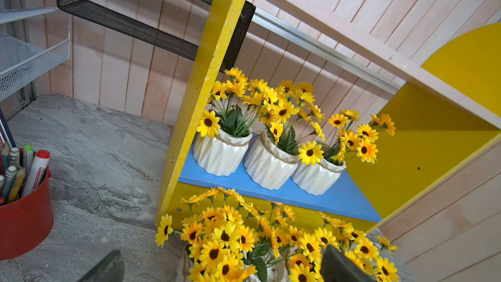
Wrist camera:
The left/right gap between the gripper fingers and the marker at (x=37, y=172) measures 246 mm left.
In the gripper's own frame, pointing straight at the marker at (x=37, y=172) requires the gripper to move down.
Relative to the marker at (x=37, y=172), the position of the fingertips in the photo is lower.
